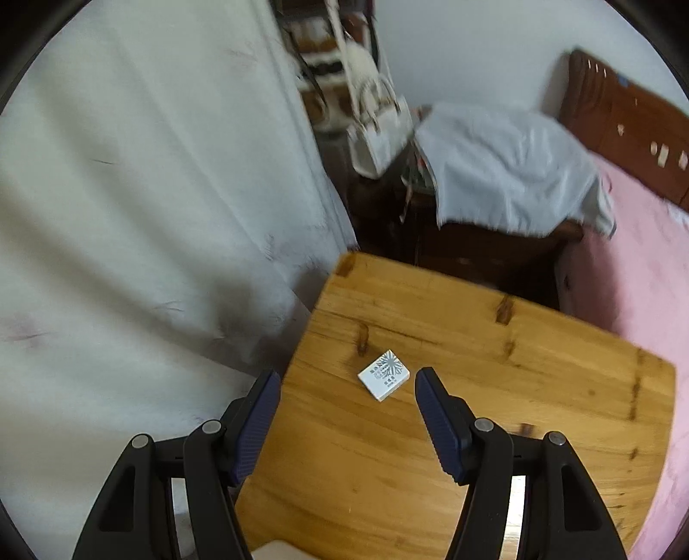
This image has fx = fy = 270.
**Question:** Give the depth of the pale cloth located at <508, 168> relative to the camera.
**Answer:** Approx. 461 mm

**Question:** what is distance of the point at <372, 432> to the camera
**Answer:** Approx. 241 mm

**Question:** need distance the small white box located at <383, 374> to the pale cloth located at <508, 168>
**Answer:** Approx. 553 mm

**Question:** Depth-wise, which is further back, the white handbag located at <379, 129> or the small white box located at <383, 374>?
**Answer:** The white handbag

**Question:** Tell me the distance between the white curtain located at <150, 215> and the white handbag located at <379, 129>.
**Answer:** Approx. 488 mm

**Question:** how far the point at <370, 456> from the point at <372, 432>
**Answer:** Approx. 25 mm

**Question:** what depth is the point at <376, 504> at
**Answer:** Approx. 210 mm

